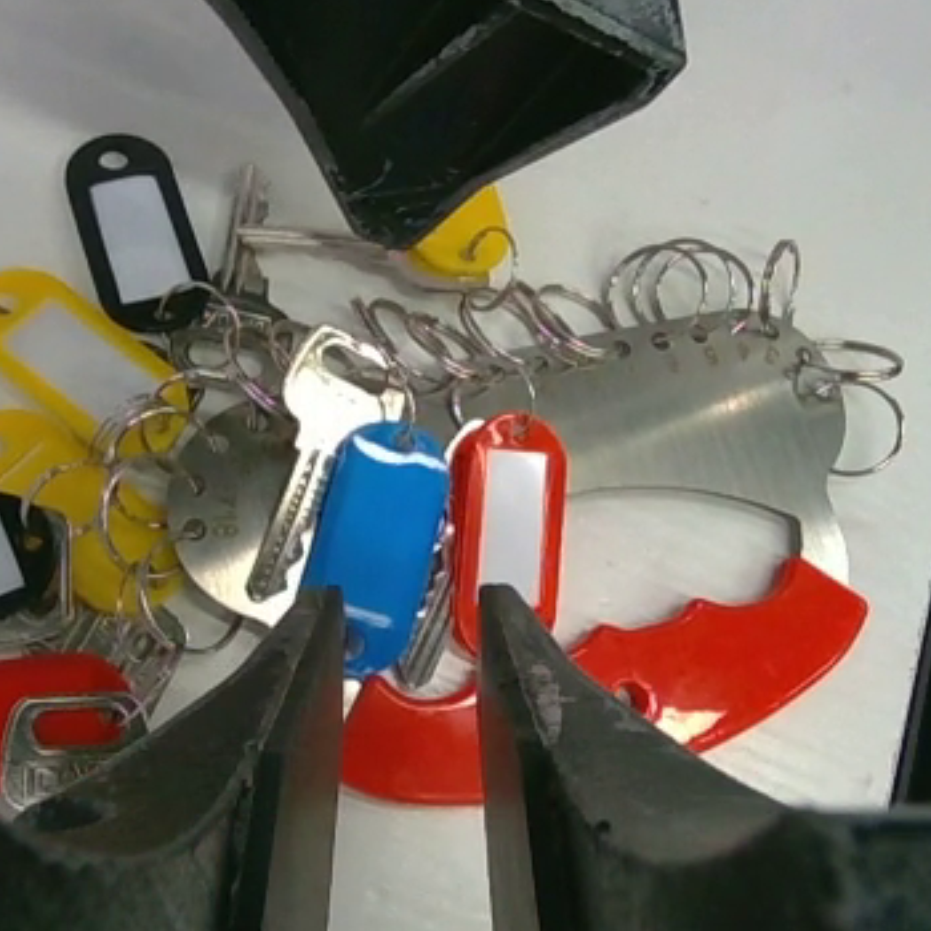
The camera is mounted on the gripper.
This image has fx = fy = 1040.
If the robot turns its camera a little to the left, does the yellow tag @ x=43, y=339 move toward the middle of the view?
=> yes
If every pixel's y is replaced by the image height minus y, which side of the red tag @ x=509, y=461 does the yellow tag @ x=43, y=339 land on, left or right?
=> left
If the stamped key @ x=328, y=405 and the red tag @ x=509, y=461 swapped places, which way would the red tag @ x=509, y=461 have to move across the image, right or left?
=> left
